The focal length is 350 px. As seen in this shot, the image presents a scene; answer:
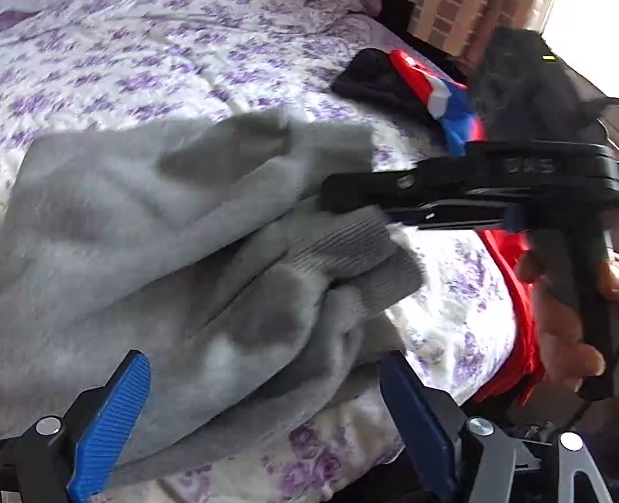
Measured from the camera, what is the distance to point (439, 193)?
0.14m

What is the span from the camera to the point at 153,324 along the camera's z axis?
0.532ft

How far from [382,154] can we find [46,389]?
411mm

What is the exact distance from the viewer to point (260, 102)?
0.43m

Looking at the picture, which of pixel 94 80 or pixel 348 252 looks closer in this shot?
pixel 348 252

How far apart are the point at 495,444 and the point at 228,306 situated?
0.13 m

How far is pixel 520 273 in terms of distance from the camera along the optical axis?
174 millimetres

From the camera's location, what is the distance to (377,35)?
0.76 m

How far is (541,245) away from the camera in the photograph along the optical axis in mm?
152

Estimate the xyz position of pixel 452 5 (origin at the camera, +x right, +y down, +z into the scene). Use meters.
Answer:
(0.352, -0.566, 0.611)

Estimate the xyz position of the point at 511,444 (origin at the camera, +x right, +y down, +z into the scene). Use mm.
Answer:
(50, 45, 64)

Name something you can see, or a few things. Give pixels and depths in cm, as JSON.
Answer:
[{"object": "flowered bedspread", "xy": [154, 52], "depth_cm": 49.3}]

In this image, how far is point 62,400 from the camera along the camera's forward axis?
0.13m

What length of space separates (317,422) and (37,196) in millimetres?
212

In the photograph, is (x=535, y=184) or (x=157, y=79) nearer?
(x=535, y=184)

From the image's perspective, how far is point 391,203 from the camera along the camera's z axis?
0.15 meters

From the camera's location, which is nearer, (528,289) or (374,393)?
(374,393)

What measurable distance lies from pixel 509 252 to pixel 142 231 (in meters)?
0.36
